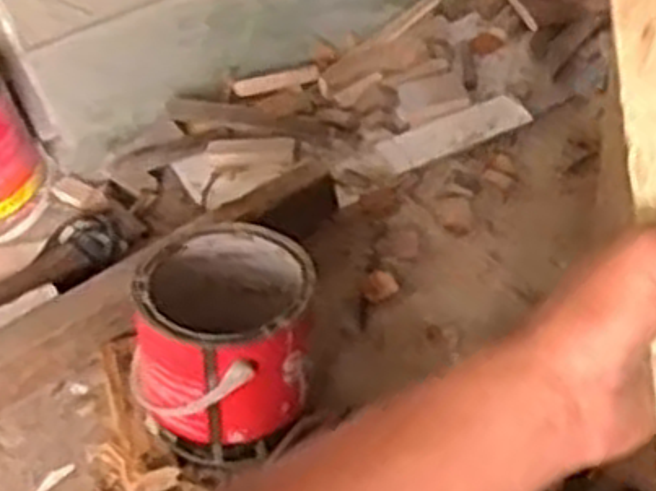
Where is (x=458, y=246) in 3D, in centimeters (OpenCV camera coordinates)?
(14.0, 0.1, 119.3)

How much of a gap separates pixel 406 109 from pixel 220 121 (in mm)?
220

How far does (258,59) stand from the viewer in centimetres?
138.7

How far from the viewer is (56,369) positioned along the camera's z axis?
1133 mm

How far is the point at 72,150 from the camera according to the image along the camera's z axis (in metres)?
1.346

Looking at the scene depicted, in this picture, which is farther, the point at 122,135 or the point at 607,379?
the point at 122,135

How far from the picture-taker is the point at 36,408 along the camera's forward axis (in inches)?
44.86

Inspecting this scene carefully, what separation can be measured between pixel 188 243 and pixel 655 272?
2.219 feet

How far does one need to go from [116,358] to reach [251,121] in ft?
1.160

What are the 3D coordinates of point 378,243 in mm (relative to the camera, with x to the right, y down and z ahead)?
(55, -3, 1204)

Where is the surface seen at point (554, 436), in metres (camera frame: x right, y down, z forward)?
(0.082, 0.069, 0.397)

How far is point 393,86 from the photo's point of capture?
1359mm

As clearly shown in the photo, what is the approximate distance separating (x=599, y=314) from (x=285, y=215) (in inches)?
32.22

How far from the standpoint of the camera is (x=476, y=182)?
4.074ft

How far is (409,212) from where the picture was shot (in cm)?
123.4

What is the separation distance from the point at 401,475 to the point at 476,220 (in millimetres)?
844

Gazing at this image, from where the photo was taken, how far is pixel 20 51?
135.3cm

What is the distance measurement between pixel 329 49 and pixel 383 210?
0.886 ft

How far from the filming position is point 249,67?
1388 millimetres

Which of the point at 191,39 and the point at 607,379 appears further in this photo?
the point at 191,39
